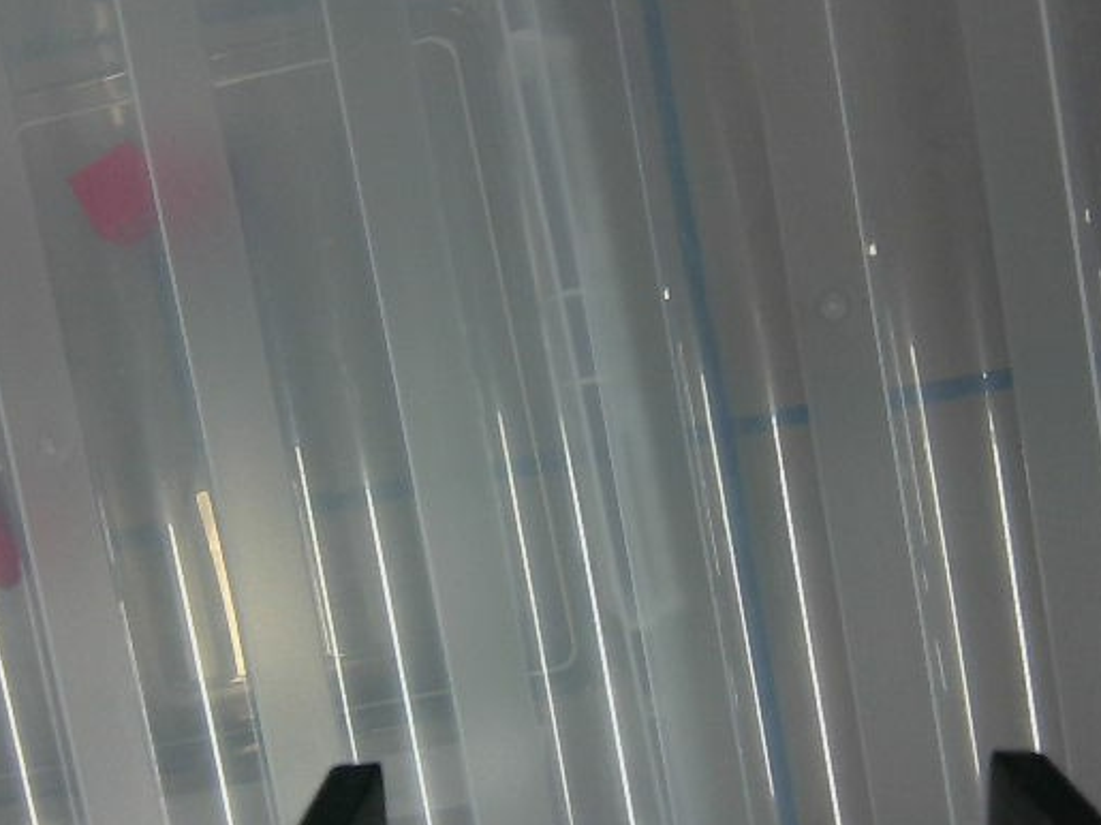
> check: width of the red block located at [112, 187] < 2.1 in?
Yep.
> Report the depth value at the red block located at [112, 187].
The camera is 47.0 cm from the red block located at [112, 187].
